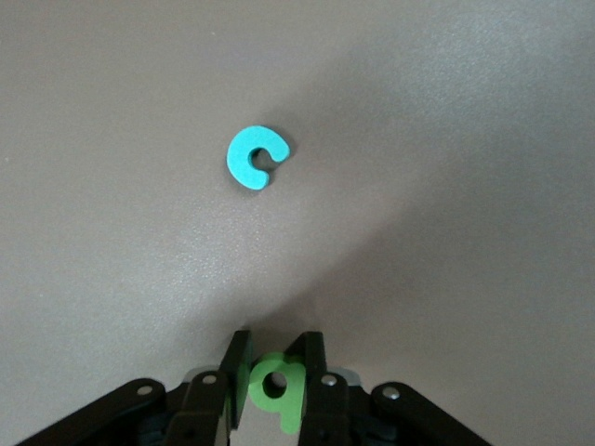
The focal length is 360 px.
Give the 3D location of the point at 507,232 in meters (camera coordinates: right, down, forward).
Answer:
(0.086, 0.002, 0.150)

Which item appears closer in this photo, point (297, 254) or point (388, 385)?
point (388, 385)

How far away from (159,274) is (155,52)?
0.311 ft

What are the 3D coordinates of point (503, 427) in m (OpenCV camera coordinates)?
(0.089, 0.088, 0.156)

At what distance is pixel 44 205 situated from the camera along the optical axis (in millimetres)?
158

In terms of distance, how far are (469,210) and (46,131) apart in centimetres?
18.4

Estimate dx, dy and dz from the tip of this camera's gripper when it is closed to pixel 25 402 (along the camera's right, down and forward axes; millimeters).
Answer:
(-117, 19, 2)

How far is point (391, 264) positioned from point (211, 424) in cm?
9.3

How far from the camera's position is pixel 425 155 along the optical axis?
5.86 inches

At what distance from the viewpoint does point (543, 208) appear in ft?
0.487

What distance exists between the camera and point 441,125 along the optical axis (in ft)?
0.484

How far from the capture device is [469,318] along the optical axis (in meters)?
0.153

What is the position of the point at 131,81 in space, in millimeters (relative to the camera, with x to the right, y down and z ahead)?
(-72, -62, 152)

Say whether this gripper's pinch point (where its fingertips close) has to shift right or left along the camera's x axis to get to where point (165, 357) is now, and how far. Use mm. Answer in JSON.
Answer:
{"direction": "left", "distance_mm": 50}

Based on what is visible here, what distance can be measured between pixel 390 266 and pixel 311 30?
103 millimetres

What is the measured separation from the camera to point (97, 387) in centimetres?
16.4

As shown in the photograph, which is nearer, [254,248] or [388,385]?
[388,385]

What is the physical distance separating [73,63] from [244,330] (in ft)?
0.447

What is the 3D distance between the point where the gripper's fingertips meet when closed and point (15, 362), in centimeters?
12.1

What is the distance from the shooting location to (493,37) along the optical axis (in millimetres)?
144

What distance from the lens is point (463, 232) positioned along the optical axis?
0.151m

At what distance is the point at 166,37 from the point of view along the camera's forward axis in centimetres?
15.0

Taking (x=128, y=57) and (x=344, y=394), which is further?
(x=128, y=57)

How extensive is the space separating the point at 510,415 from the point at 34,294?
218mm

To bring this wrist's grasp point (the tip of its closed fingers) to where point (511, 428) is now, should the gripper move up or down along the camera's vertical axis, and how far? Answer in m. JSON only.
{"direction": "down", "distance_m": 0.026}
